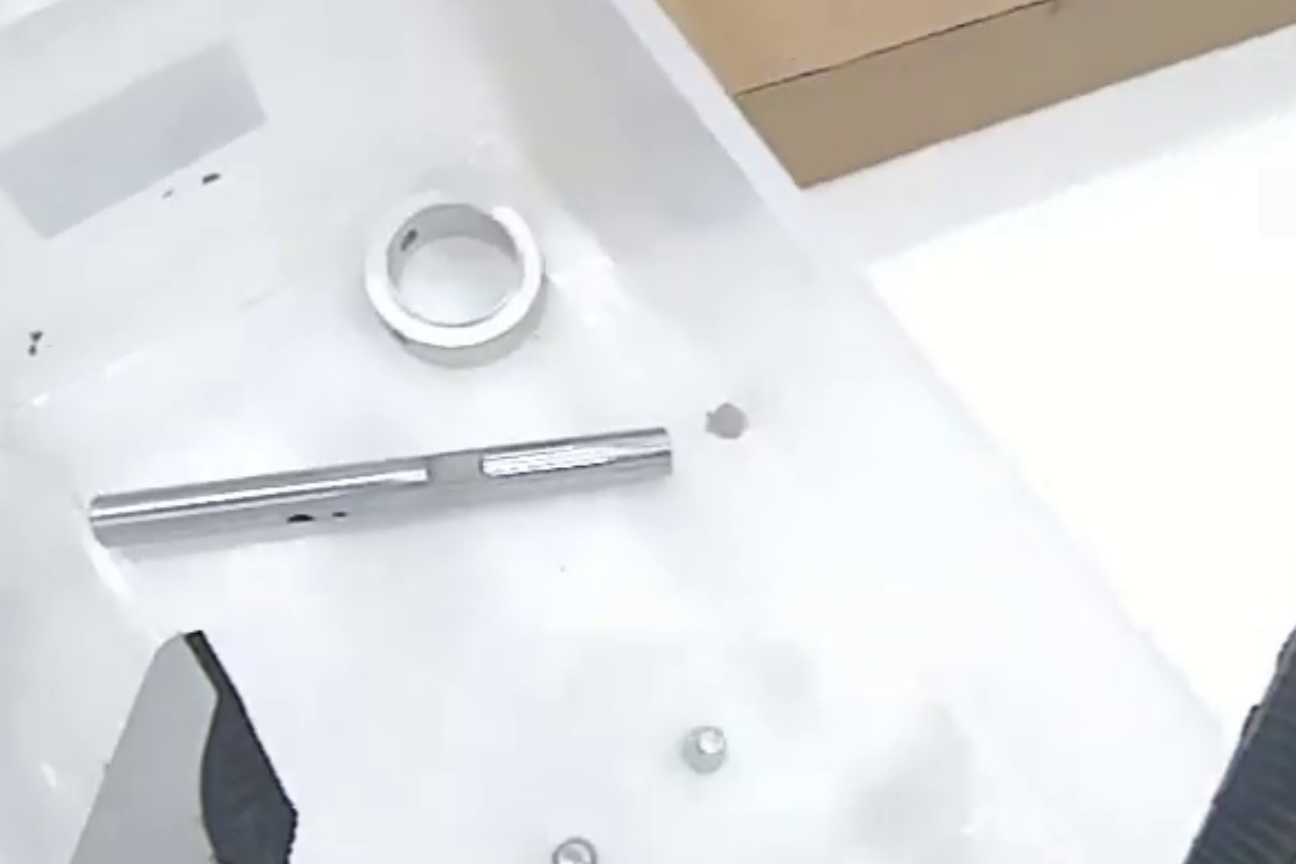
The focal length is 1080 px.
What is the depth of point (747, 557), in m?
0.307
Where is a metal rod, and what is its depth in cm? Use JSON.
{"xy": [448, 477], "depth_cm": 29.2}
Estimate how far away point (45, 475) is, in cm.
27.8
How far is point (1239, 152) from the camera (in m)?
0.377
